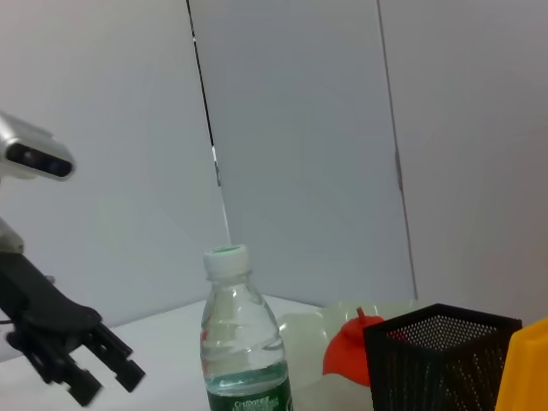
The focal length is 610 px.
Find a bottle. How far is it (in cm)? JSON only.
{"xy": [242, 348], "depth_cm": 41.2}
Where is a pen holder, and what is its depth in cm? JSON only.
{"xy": [437, 357], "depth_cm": 35.7}
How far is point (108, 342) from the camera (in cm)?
50.4
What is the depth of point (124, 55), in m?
0.949
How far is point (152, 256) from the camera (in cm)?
98.8
